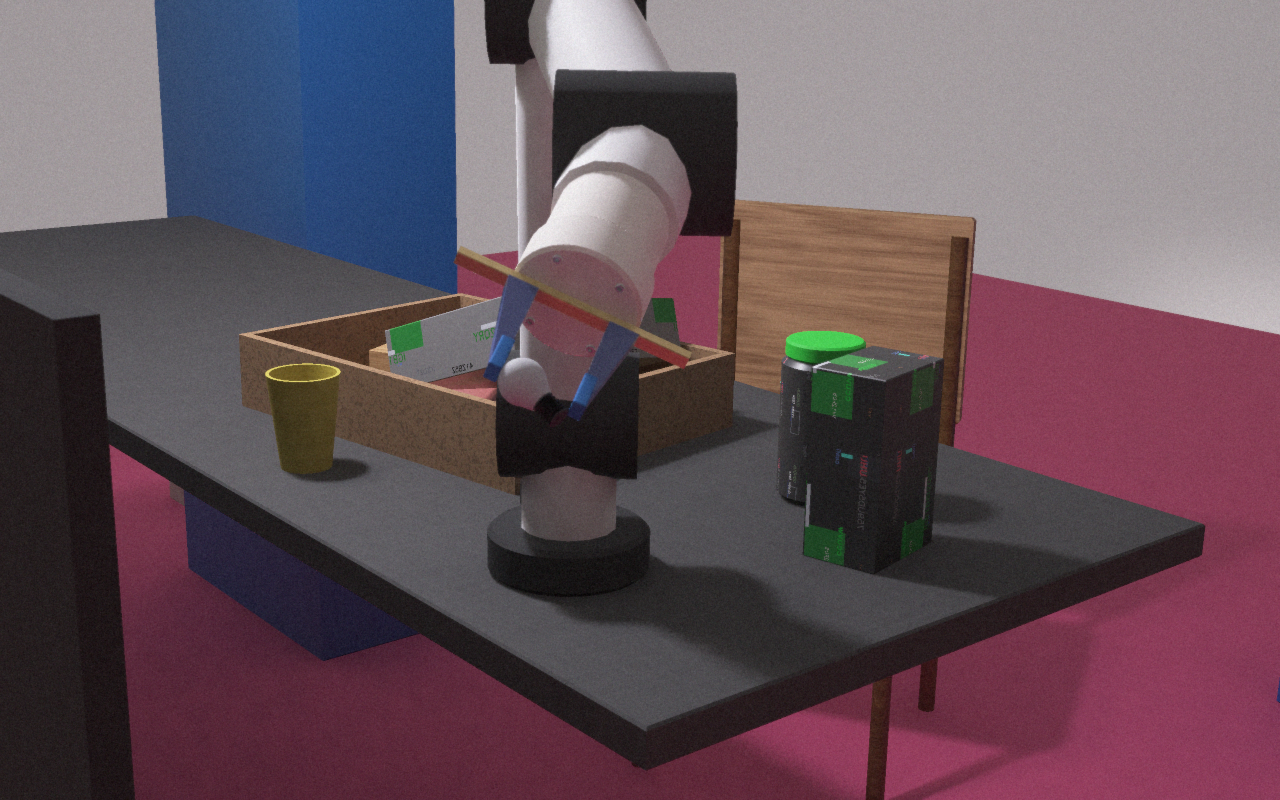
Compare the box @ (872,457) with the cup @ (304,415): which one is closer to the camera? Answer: the box
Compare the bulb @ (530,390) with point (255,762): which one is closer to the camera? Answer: the bulb @ (530,390)
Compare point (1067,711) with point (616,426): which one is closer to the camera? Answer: point (616,426)
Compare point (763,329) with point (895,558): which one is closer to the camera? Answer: point (895,558)
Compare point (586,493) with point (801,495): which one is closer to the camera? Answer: point (586,493)
